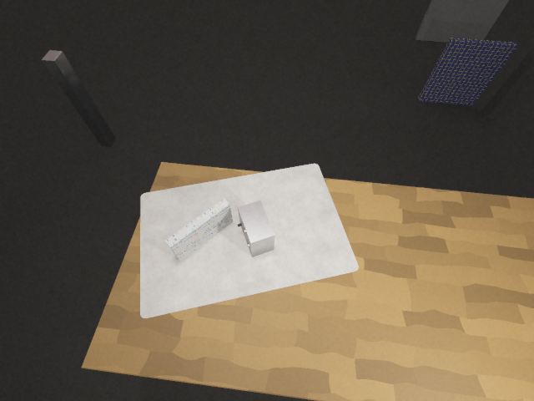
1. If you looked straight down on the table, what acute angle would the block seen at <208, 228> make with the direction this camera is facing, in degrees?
47
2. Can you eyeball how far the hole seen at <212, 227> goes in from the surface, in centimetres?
0.4
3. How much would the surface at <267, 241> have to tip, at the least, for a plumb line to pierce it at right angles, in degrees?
89
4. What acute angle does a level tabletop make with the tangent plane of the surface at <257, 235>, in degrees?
1
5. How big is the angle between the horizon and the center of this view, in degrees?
59
